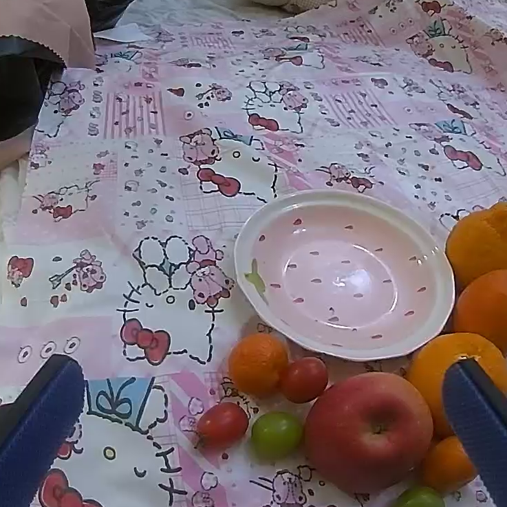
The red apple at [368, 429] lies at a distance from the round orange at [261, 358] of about four inches.
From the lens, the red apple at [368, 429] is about nine inches away.
